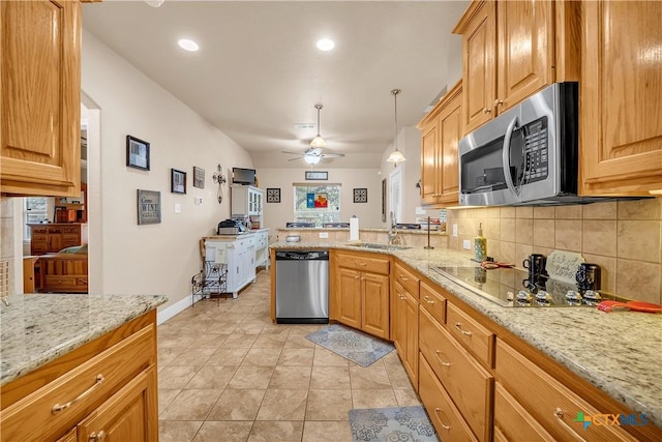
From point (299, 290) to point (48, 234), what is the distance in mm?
5644

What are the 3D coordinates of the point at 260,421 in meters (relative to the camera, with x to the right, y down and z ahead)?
(-0.42, 1.20, 1.66)

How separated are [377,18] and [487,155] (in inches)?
59.4

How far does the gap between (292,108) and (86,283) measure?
13.8 ft

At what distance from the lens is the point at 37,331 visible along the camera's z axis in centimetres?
82

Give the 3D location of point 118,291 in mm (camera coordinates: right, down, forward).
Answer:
(-1975, 654, 2572)

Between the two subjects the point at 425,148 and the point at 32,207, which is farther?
the point at 32,207

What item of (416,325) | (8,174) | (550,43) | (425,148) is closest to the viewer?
(8,174)

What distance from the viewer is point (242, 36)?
2400mm

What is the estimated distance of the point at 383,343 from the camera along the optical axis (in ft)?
8.80

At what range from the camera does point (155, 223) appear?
3119mm

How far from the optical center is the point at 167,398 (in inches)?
74.1

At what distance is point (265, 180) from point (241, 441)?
6.53 m

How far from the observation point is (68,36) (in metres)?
1.06

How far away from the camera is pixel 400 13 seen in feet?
7.00

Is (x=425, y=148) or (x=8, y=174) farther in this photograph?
(x=425, y=148)

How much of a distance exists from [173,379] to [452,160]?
105 inches

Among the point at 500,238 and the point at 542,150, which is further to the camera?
the point at 500,238

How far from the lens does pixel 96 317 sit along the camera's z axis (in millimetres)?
931

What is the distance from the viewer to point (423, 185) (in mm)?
2631

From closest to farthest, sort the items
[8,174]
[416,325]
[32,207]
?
[8,174], [416,325], [32,207]

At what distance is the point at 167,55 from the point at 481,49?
2739mm

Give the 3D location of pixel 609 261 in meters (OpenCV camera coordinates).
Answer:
(1.15, 0.17, 1.15)
